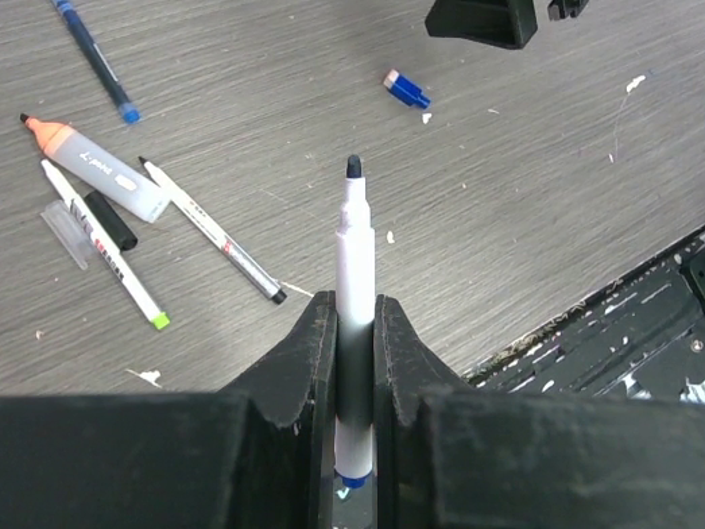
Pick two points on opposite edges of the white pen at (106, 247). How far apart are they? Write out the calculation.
Physical size ~ 12.9 cm
Opposite edges: (43, 159), (163, 326)
Size in pixels = sqrt((163 - 43)**2 + (326 - 159)**2) = 206 px
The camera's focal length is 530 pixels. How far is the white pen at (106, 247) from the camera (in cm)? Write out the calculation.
Distance from the camera = focal length * physical size / size in pixels = 530 * 12.9 / 206 = 33.2 cm
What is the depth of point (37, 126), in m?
0.33
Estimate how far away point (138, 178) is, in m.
0.34
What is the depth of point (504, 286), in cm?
41.8
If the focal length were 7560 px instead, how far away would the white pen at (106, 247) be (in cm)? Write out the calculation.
Distance from the camera = focal length * physical size / size in pixels = 7560 * 12.9 / 206 = 473.4 cm
